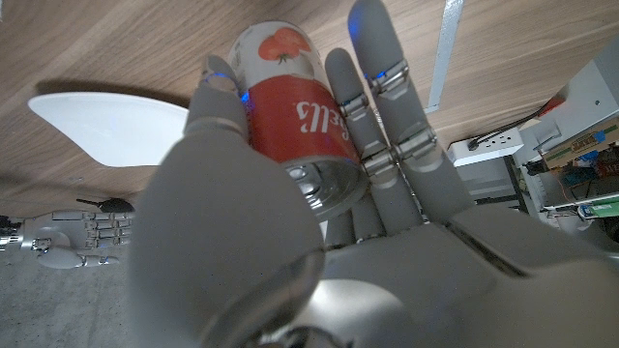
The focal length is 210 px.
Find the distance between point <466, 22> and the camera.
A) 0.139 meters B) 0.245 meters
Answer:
B)
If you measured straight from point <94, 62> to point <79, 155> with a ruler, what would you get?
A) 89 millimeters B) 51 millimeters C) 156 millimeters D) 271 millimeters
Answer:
D)
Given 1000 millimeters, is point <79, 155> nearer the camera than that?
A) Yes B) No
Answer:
A)
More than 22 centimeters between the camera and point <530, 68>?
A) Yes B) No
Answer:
A)
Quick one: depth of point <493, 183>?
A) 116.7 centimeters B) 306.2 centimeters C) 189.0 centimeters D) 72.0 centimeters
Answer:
C)
